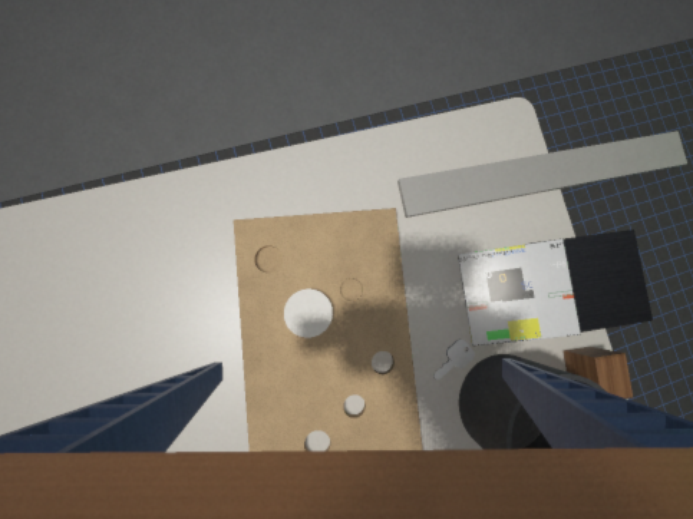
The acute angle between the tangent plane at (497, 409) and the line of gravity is 0°.
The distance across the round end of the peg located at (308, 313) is 0.036 metres.
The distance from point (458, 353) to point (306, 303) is 0.131 metres.
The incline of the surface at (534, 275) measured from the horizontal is 17°.
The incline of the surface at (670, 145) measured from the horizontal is 0°.
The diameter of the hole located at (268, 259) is 0.022 metres.
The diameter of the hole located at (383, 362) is 0.018 metres.
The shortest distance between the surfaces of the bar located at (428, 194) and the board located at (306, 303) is 0.008 metres.
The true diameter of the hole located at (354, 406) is 0.017 metres.
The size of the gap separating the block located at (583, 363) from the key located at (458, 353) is 0.080 metres.
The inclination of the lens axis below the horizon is 83°.
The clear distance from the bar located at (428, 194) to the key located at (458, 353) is 0.109 metres.
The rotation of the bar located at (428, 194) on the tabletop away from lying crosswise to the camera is 12°.
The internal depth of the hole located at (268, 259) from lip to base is 0.005 metres.
